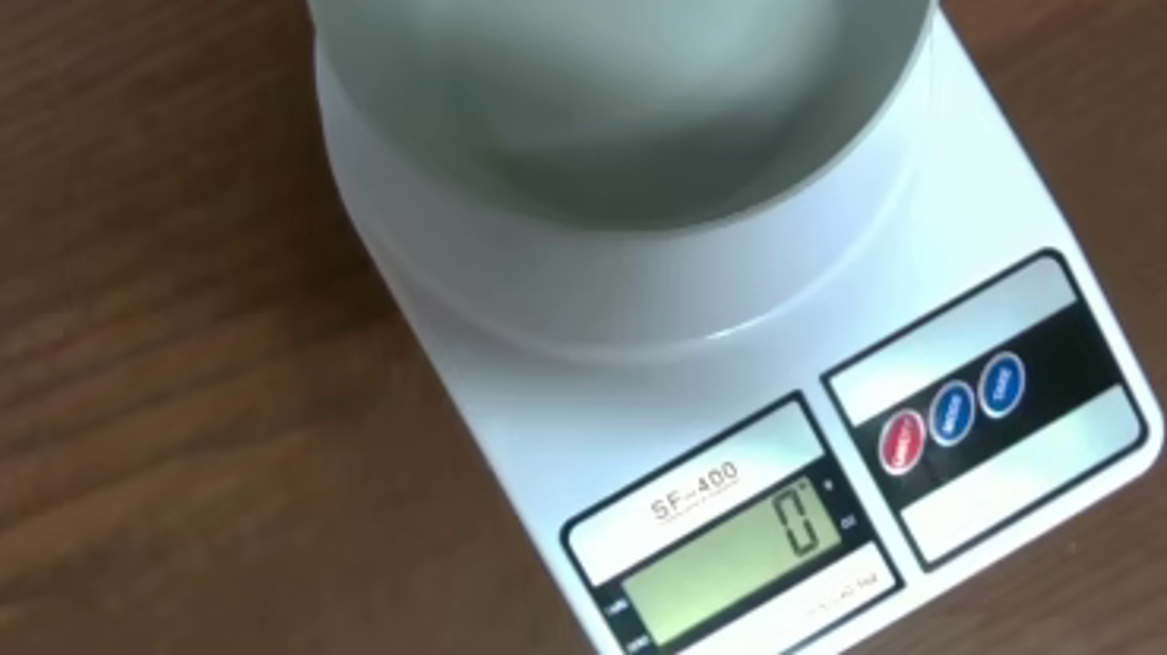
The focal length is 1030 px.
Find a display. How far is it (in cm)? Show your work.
Pixel: (773, 539)
Opposite edges: (641, 614), (827, 506)
Apparent size = sqrt((827 - 641)^2 + (614 - 506)^2) = 215 px
True size ≈ 5.2 cm
Distance = focal length * true size / apparent size = 1030 * 5.2 / 215 = 24.9 cm
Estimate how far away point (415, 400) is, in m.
0.268
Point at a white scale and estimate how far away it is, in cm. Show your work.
Pixel: (785, 447)
Opposite edges: (468, 420), (1003, 118)
Apparent size = sqrt((1003 - 468)^2 + (420 - 118)^2) = 614 px
True size ≈ 15.1 cm
Distance = focal length * true size / apparent size = 1030 * 15.1 / 614 = 25.3 cm
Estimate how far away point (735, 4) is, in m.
0.228
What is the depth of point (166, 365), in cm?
26.6
